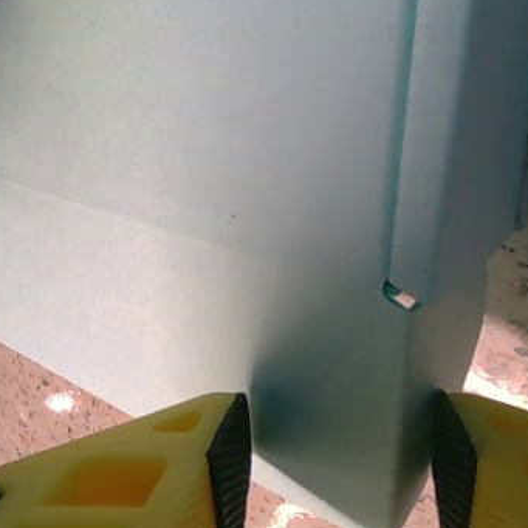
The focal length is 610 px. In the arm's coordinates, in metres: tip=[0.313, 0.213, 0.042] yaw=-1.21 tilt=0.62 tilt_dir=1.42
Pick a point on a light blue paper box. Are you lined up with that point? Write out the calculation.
Light blue paper box: at (189, 98)
Going straight down, the gripper lands at: (339, 421)
Error right in the image ≈ -0.020 m
Error up in the image ≈ 0.049 m
Image right, in the arm's axes = (cos(yaw), sin(yaw)) = (cos(-1.21), sin(-1.21)) = (0.353, -0.936)
Image up, in the arm's axes = (-sin(yaw), cos(yaw)) = (0.936, 0.353)
Move = error right · image right + error up · image up = -0.020 · (0.353, -0.936) + 0.049 · (0.936, 0.353) = (0.039, 0.036) m
Goal = tip + move = (0.313, 0.213) + (0.039, 0.036) = (0.352, 0.249) m
Distance to move = √(0.039² + 0.036²) = 0.053 m
Lined up (within 0.02 m)? 0.053 ≥ 0.02, so no
